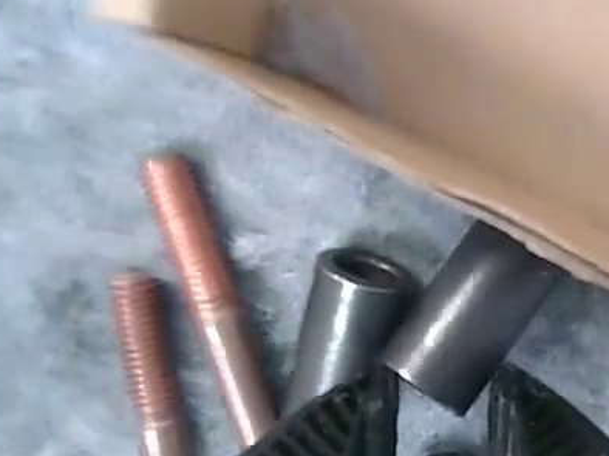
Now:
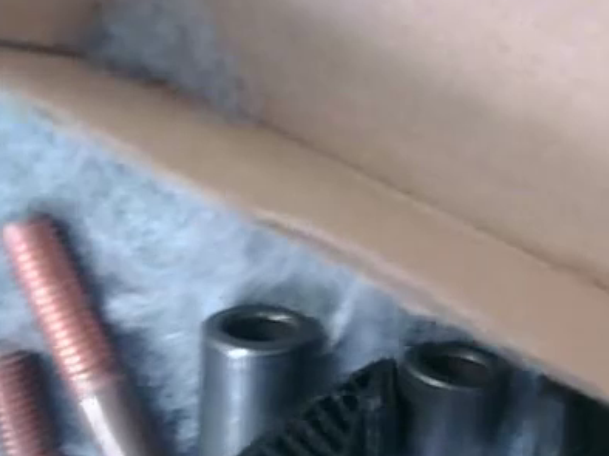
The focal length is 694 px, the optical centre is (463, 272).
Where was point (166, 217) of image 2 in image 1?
[292, 163]
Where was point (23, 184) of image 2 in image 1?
[166, 124]
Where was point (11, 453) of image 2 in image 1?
[136, 372]
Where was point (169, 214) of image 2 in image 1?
[295, 161]
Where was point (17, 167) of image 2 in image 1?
[161, 108]
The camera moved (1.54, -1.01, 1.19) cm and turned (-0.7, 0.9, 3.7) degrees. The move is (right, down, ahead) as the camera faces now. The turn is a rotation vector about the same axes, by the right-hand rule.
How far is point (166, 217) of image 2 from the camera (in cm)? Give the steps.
Match in image 1: (292, 163)
Lens distortion: small
Corrected for the turn = (292, 163) rotated by (0.7, -0.9, -3.7) degrees = (273, 166)
Parallax in x = 273 - 166 = 107 px
Pixels from centre = 273 - 463 = -190 px
Depth = (focal length × move right - pixels from centre × move ahead) / parallax = (694 × 1.54 - (-190) × 1.19) / 107 = (1068.76 - (-226.1)) / 107 = 1294.86 / 107 = 12.1 cm
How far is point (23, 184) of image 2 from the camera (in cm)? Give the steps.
Match in image 1: (166, 124)
Lens distortion: small
Corrected for the turn = (166, 124) rotated by (0.7, -0.9, -3.7) degrees = (143, 134)
Parallax in x = 143 - 23 = 120 px
Pixels from centre = 143 - 463 = -320 px
Depth = (focal length × move right - pixels from centre × move ahead) / parallax = (694 × 1.54 - (-320) × 1.19) / 120 = (1068.76 - (-380.8)) / 120 = 1449.56 / 120 = 12.1 cm
